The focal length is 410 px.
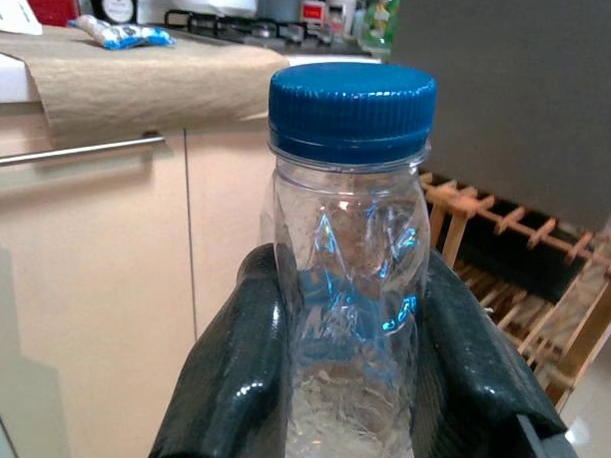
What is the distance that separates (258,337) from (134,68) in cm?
49.9

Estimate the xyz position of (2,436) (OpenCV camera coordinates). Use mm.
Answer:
(-420, 288, 566)

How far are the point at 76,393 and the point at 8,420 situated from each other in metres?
0.085

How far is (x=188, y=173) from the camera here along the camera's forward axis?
0.600m

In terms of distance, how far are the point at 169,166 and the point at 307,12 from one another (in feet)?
2.069

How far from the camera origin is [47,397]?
23.24 inches

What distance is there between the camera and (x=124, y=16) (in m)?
0.844

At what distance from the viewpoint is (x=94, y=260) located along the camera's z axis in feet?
1.812

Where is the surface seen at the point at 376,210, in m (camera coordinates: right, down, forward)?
(0.013, -0.003, 0.071)

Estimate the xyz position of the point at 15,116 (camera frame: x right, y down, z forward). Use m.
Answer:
(-0.295, -0.115, 0.411)

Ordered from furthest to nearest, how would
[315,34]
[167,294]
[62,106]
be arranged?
[315,34] > [167,294] > [62,106]

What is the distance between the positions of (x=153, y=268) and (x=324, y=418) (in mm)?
591

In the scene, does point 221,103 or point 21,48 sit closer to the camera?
point 21,48

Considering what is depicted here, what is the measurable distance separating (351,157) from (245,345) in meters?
0.034

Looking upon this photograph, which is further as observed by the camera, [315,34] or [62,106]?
[315,34]

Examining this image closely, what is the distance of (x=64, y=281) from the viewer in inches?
21.01

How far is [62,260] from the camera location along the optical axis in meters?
0.521

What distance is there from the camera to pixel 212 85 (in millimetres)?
543

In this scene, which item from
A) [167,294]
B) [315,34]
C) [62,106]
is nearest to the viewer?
[62,106]

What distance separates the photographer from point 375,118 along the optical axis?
0.062 metres

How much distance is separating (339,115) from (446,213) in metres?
0.626

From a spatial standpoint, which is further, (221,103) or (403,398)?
(221,103)

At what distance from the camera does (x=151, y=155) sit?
21.56 inches
